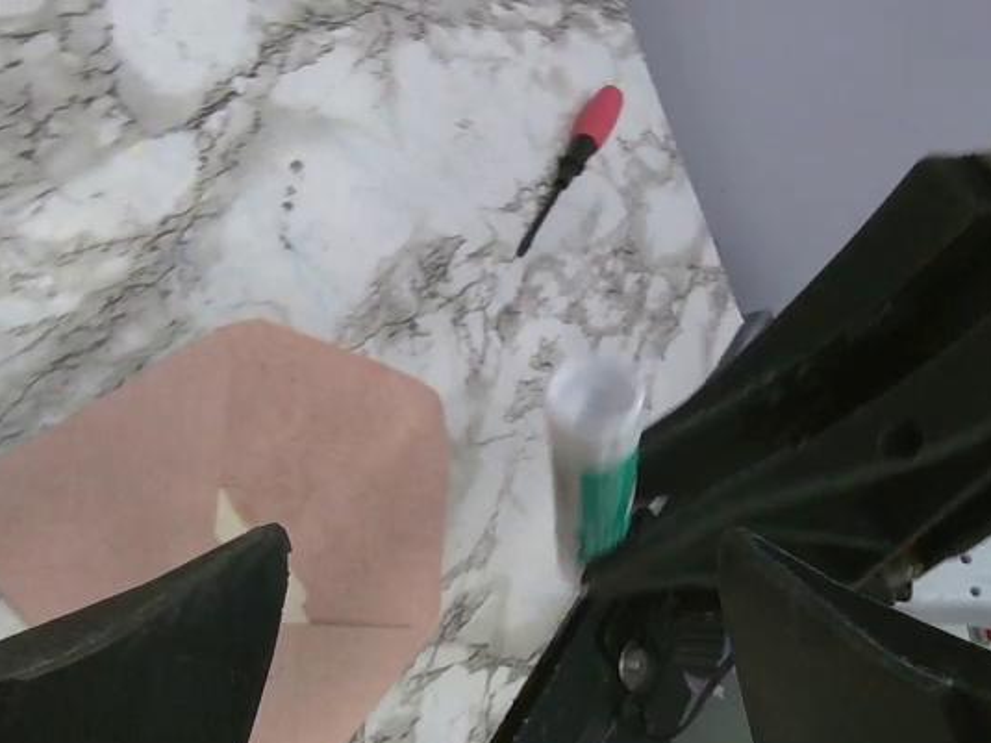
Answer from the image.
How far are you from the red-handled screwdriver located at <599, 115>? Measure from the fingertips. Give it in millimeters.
411mm
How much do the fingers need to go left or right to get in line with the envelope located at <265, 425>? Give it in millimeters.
left 100mm
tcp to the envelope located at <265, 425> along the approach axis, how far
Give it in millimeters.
112mm
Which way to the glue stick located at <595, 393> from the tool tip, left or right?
right
